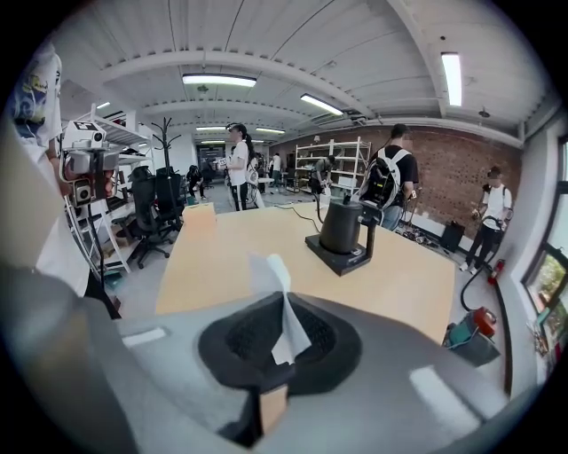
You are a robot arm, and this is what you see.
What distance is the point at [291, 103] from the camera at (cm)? Maybe 287.5 centimetres.
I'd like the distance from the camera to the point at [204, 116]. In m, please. Looks like 3.265 metres.
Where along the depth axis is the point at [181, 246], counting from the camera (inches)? I'd estimate 17.2 inches.
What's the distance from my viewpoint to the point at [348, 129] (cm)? 355.7 centimetres from the camera.
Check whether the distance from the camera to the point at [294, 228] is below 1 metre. Yes.
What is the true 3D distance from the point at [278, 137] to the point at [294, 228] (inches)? About 236.1 inches apart.
